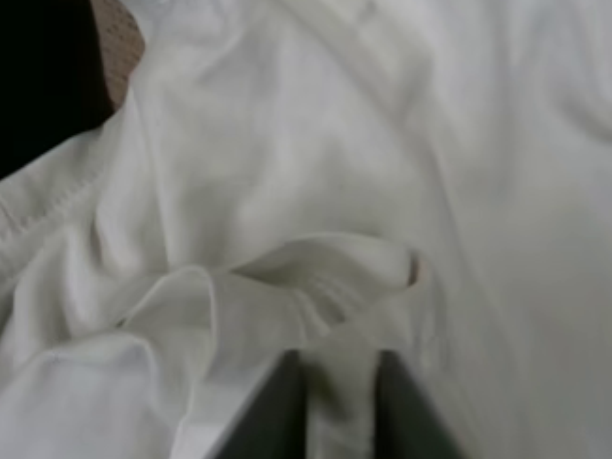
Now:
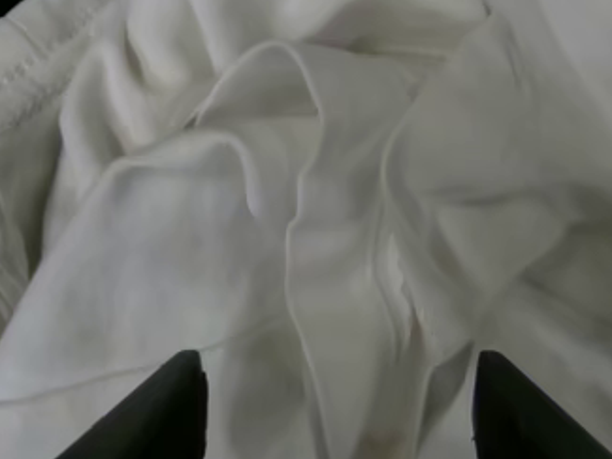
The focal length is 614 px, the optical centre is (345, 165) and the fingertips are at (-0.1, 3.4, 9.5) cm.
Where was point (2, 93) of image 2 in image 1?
out of view
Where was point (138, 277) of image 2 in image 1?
out of view
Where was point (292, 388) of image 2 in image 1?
out of view
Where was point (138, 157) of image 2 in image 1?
[65, 348]
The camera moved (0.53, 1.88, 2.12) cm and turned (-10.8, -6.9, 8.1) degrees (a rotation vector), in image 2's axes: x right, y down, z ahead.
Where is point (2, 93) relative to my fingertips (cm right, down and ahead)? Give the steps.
In image 1: out of view, so can't triangulate
Depth by eye ≈ 11.6 cm
Right of the camera = (x - centre x) × depth / focal length = (2 - 345) × 11.6 / 614 = -6.5 cm
Down from the camera = (y - centre y) × depth / focal length = (93 - 165) × 11.6 / 614 = -1.4 cm
From the fingertips = (right, down, depth) - fingertips = (-6.5, -1.4, 11.6) - (-0.1, 3.4, 9.5) = (-6.4, -4.8, 2.1) cm
Is that point where the fingertips would close? no
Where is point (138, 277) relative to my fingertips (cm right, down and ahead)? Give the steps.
In image 1: out of view, so can't triangulate
Depth by eye ≈ 11.8 cm
Right of the camera = (x - centre x) × depth / focal length = (138 - 345) × 11.8 / 614 = -4.0 cm
Down from the camera = (y - centre y) × depth / focal length = (277 - 165) × 11.8 / 614 = 2.2 cm
From the fingertips = (right, down, depth) - fingertips = (-4.0, 2.2, 11.8) - (-0.1, 3.4, 9.5) = (-3.9, -1.2, 2.3) cm
Is that point where the fingertips would close? no
